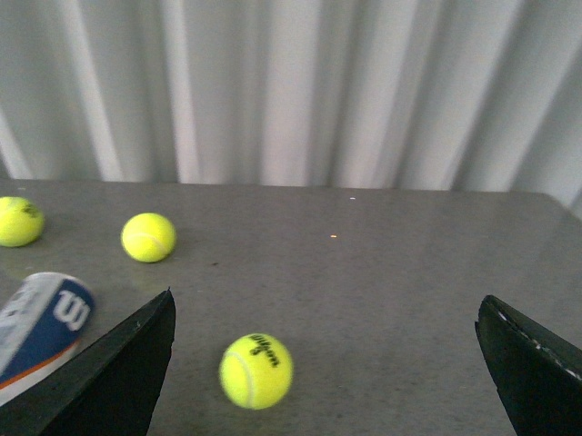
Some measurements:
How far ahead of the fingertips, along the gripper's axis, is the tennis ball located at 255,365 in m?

0.138 m

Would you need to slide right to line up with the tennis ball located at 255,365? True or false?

false

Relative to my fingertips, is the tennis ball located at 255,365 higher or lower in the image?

lower

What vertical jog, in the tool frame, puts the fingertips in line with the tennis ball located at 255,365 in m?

down by 0.201 m

